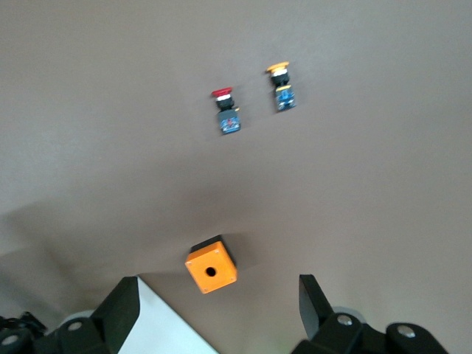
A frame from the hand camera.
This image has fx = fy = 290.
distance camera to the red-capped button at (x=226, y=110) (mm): 511
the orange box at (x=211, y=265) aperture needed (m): 0.083
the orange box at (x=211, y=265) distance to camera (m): 0.541
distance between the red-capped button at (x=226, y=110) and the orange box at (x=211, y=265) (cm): 28.8
